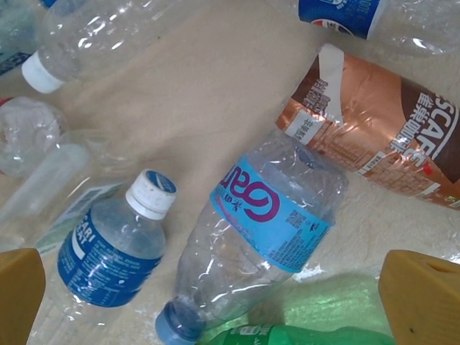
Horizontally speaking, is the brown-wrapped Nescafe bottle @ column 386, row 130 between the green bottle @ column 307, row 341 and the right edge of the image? Yes.
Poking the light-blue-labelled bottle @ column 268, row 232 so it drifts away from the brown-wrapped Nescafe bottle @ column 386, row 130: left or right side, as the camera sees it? Right.
